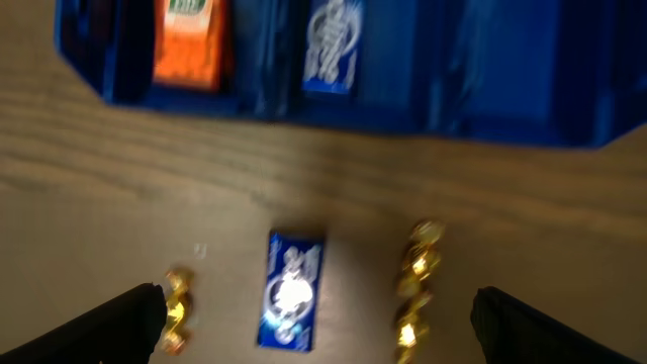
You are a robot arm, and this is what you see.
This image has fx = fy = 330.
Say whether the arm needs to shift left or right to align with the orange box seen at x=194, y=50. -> Left
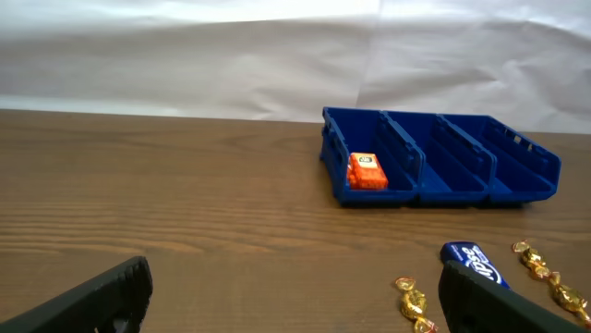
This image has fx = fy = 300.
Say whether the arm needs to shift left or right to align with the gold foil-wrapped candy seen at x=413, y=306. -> Right
